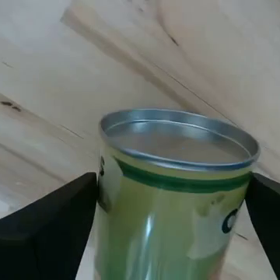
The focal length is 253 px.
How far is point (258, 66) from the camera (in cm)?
13.1
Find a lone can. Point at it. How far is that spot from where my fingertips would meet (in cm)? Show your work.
Where the fingertips would meet: at (172, 184), depth ≈ 10.9 cm
Lone can: at (172, 194), depth ≈ 8.0 cm
Ahead = object depth − fingertip depth = 8.0 − 10.9 = -2.9 cm
Right of the fingertips ≈ -0.3 cm
Down from the fingertips ≈ -0.2 cm
Total distance = √(ahead² + right² + down²) = √((-2.9)² + (-0.3)² + (-0.2)²) = 2.9 cm
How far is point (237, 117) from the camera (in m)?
0.141
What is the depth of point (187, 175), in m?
0.078
